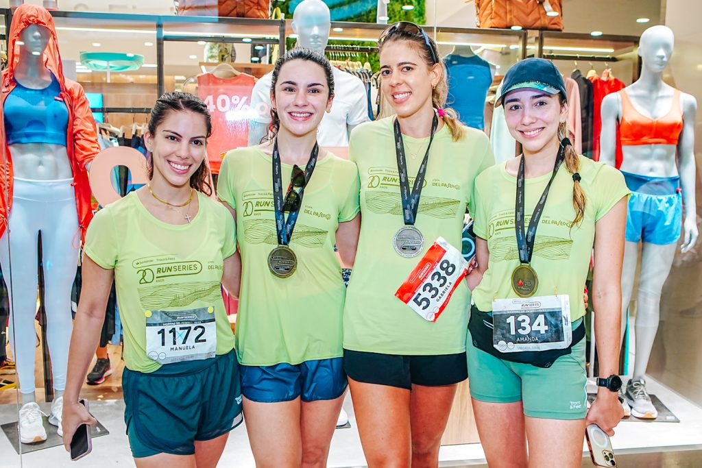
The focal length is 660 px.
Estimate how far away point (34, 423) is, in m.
2.854
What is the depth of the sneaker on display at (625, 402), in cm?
360.0
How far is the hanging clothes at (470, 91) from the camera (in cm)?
323.8
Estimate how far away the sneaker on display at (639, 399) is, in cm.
357.4
